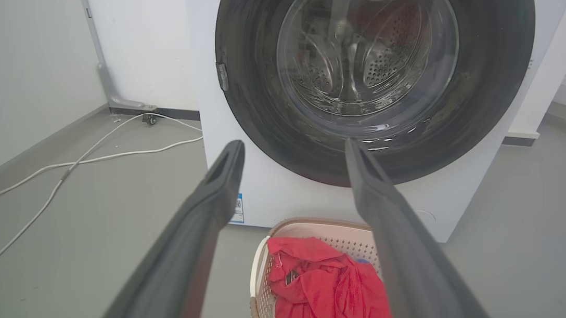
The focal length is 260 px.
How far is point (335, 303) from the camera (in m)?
0.443
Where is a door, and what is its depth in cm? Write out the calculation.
Pixel: (496, 53)
Opposite edges: (216, 68), (526, 68)
Apparent size = 526 - 216 = 310 px
True size ≈ 48.4 cm
Distance = focal length * true size / apparent size = 260 * 48.4 / 310 = 40.6 cm
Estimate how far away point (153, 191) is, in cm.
79.4
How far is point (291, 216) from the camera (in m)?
0.633
